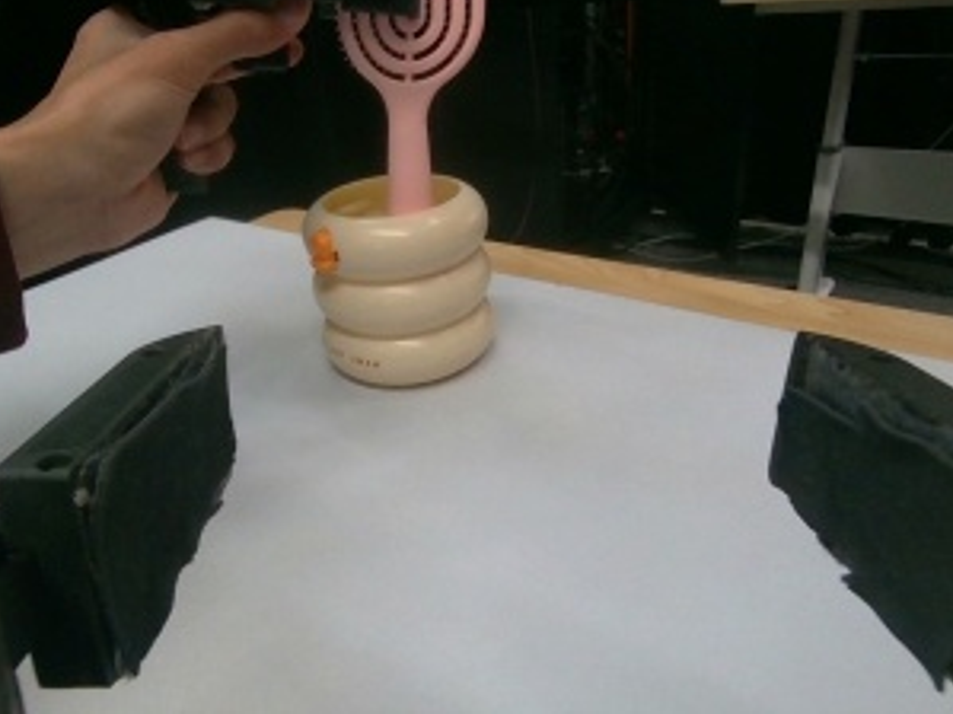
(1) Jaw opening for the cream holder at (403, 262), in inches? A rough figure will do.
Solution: 4 in
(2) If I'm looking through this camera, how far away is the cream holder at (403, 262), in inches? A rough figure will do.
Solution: 14 in
